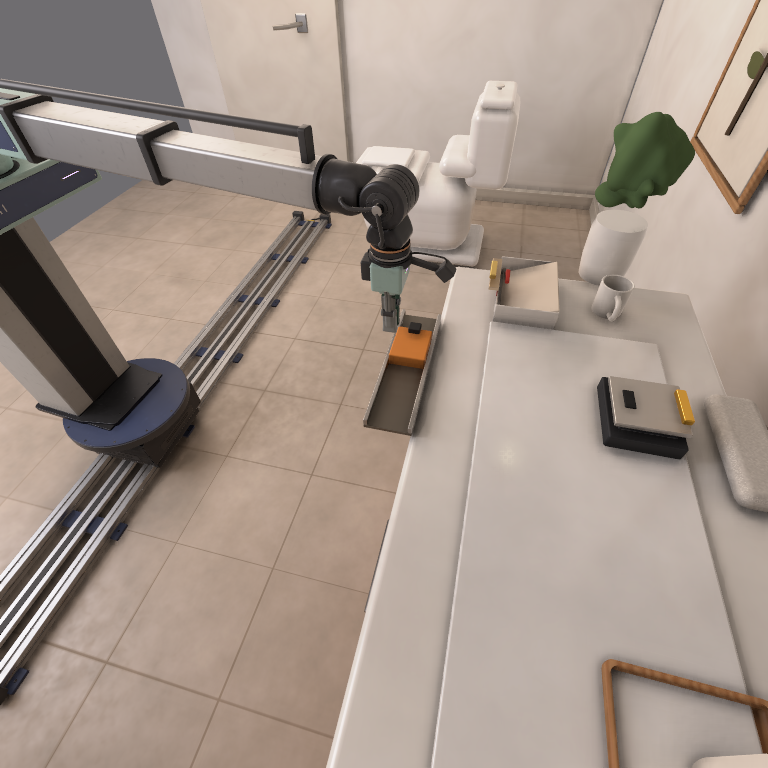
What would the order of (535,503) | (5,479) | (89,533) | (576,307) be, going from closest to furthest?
(535,503), (576,307), (89,533), (5,479)

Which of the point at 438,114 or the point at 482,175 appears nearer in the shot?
the point at 482,175

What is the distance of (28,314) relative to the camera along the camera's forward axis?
129.1cm

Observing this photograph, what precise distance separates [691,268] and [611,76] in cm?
180.3

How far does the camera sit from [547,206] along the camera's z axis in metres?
3.096

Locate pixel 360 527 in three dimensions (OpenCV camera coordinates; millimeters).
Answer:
(-82, 502, 1499)

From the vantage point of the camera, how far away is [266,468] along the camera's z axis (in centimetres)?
166.7

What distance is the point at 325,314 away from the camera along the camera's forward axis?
2.306 metres

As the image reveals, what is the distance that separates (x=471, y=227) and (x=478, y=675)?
2679 millimetres

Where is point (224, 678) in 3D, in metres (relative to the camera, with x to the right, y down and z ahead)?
(-0.449, 0.830, 1.208)

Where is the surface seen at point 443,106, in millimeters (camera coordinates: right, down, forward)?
(395, -1841, 2845)

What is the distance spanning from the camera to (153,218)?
309.4 centimetres

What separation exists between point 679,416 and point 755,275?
2.334 feet

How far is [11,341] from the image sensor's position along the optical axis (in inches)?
50.01

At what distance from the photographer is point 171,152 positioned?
2.244 feet

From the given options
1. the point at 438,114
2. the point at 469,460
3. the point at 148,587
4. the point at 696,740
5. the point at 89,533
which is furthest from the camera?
the point at 438,114

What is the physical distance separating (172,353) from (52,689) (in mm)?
1370

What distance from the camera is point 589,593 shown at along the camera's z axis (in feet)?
1.846

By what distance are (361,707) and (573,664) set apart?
0.836 ft

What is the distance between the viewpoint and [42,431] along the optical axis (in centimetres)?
181.1

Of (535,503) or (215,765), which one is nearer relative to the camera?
(535,503)

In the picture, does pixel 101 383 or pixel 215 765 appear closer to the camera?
pixel 215 765

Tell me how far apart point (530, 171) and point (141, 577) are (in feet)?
10.554
